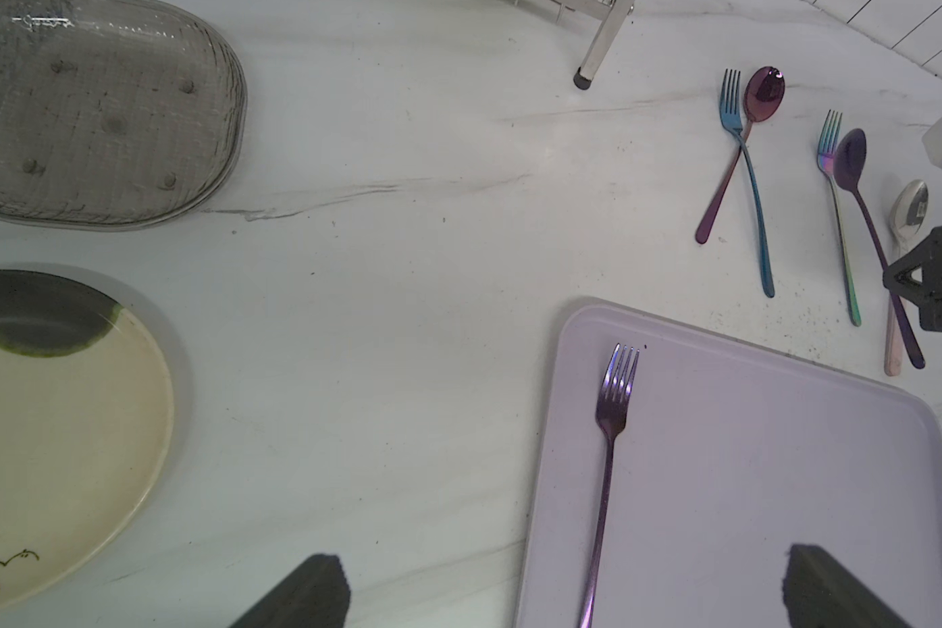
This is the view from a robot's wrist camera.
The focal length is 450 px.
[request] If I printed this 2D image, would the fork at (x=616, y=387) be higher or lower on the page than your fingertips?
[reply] higher
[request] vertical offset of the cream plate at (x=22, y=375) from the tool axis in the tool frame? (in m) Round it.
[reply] 0.04 down
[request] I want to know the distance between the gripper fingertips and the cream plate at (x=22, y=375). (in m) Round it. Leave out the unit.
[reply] 0.29
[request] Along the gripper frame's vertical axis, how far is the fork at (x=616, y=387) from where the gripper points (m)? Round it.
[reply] 0.11 down
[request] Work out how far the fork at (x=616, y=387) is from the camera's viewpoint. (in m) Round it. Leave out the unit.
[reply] 0.33
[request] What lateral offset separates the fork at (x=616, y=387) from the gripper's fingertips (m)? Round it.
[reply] 0.06 to the right
